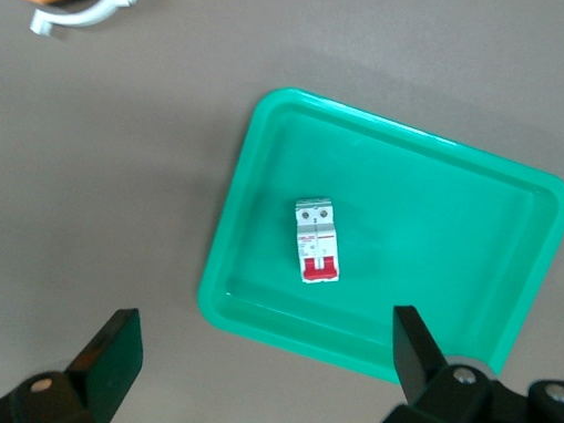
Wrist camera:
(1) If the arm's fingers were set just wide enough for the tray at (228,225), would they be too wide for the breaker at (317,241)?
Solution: yes
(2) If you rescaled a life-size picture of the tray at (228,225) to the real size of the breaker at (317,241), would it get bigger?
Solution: no
